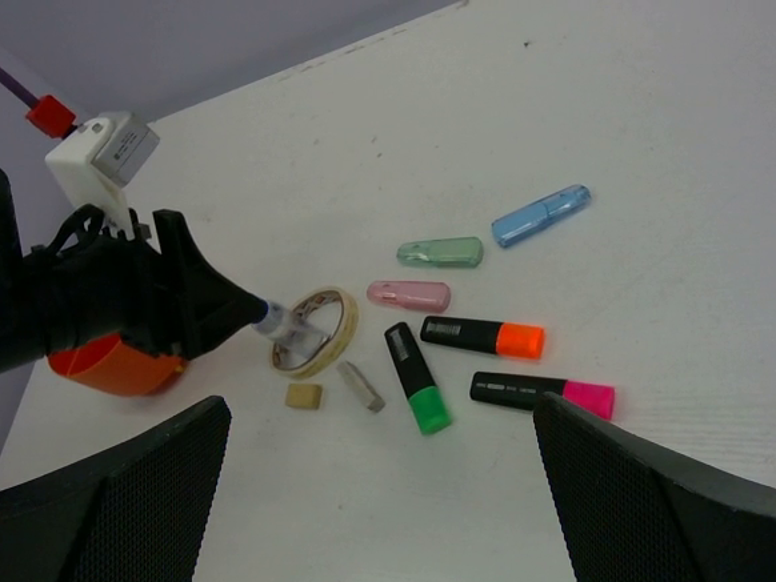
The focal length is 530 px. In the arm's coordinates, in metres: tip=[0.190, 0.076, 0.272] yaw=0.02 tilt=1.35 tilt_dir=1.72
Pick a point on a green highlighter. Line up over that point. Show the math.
Green highlighter: pixel (422, 392)
Where the gripper would land: (577, 496)
Gap right in the picture ≈ -0.108 m
Gap up in the picture ≈ 0.087 m
Picture right, in the arm's axes = (cos(yaw), sin(yaw)) = (cos(0.02), sin(0.02)) = (1.000, 0.020)
Picture up, in the arm's axes = (-sin(yaw), cos(yaw)) = (-0.020, 1.000)
Move = gap right × picture right + gap up × picture up = -0.108 × (1.000, 0.020) + 0.087 × (-0.020, 1.000) = (-0.110, 0.085) m
Goal = tip + move = (0.190, 0.076) + (-0.110, 0.085) = (0.080, 0.161) m
Distance to move = √((-0.110)² + 0.085²) = 0.139 m
Lined up before the move (within 0.02 m)? 0.139 ≥ 0.02, so no
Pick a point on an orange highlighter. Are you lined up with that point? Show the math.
Orange highlighter: pixel (499, 338)
Where the gripper would land: (577, 496)
Gap right in the picture ≈ -0.040 m
Gap up in the picture ≈ 0.120 m
Picture right, in the arm's axes = (cos(yaw), sin(yaw)) = (cos(0.02), sin(0.02)) = (1.000, 0.020)
Picture up, in the arm's axes = (-sin(yaw), cos(yaw)) = (-0.020, 1.000)
Move = gap right × picture right + gap up × picture up = -0.040 × (1.000, 0.020) + 0.120 × (-0.020, 1.000) = (-0.042, 0.119) m
Goal = tip + move = (0.190, 0.076) + (-0.042, 0.119) = (0.148, 0.195) m
Distance to move = √((-0.042)² + 0.119²) = 0.126 m
Lined up (within 0.02 m)? 0.126 ≥ 0.02, so no
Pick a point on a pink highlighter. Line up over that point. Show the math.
Pink highlighter: pixel (416, 296)
Where the gripper would land: (577, 496)
Gap right in the picture ≈ -0.112 m
Gap up in the picture ≈ 0.179 m
Picture right, in the arm's axes = (cos(yaw), sin(yaw)) = (cos(0.02), sin(0.02)) = (1.000, 0.020)
Picture up, in the arm's axes = (-sin(yaw), cos(yaw)) = (-0.020, 1.000)
Move = gap right × picture right + gap up × picture up = -0.112 × (1.000, 0.020) + 0.179 × (-0.020, 1.000) = (-0.116, 0.177) m
Goal = tip + move = (0.190, 0.076) + (-0.116, 0.177) = (0.074, 0.253) m
Distance to move = √((-0.116)² + 0.177²) = 0.212 m
Lined up before the move (within 0.02 m)? 0.212 ≥ 0.02, so no
